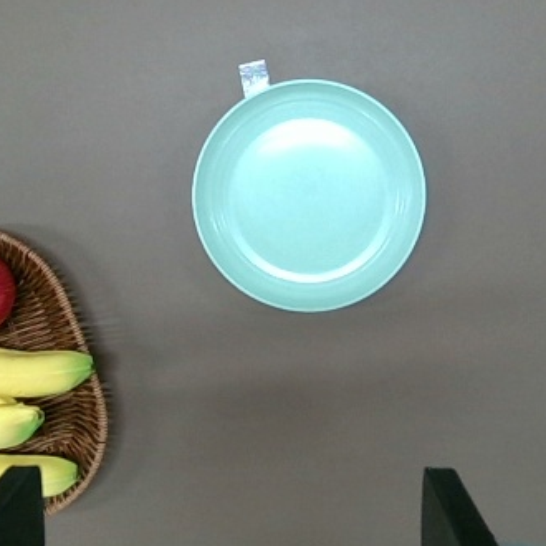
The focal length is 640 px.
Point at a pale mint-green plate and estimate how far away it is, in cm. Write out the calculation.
Location: (308, 182)
Endpoints: (192, 196), (424, 196)
Size in pixels = 424 - 192 = 232 px
Physical size ~ 19.7 cm
Distance = focal length * physical size / size in pixels = 640 * 19.7 / 232 = 54.3 cm
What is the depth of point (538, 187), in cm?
55.7
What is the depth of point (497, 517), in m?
0.589
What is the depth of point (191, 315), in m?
0.585
